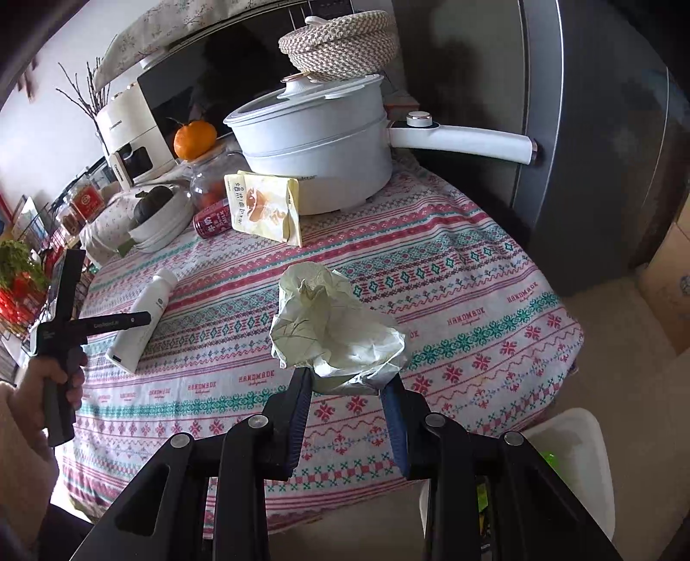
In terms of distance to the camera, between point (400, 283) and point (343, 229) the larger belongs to point (343, 229).
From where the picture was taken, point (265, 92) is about 38.2 centimetres away.
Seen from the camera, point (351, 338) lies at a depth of 11.2 centimetres.
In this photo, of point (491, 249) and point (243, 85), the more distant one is point (243, 85).
